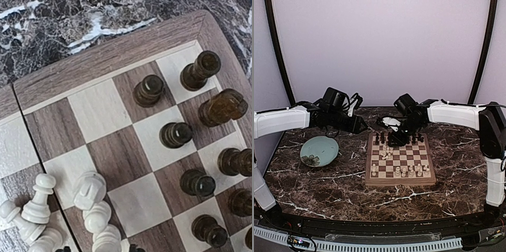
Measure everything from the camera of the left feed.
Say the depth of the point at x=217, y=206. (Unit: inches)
About 6.0 in
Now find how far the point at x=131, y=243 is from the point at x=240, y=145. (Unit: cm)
About 9.1 cm
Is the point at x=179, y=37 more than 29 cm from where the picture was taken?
No
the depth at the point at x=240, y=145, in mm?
About 157 mm
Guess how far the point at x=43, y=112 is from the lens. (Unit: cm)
About 15.1 cm
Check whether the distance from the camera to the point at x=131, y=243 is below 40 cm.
Yes
